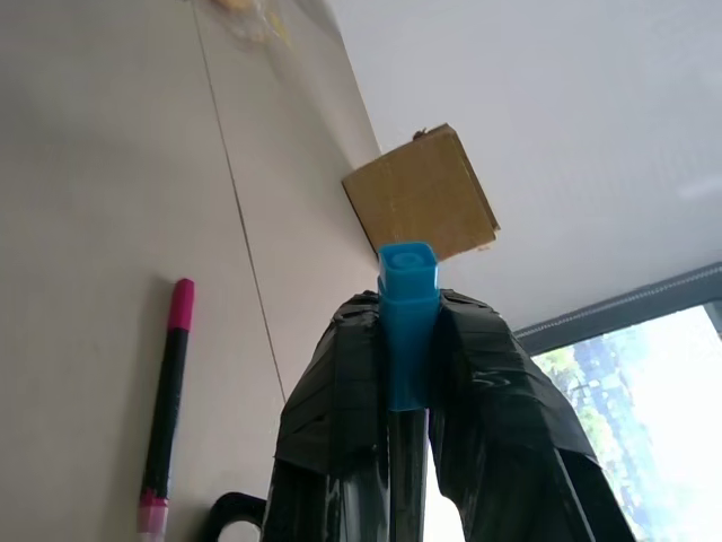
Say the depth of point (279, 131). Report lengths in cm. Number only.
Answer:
45.5
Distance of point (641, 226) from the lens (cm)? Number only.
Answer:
84.9
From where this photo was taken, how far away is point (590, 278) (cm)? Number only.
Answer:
88.5
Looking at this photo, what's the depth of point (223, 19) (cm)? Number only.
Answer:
41.1
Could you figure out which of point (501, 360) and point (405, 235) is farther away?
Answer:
point (405, 235)
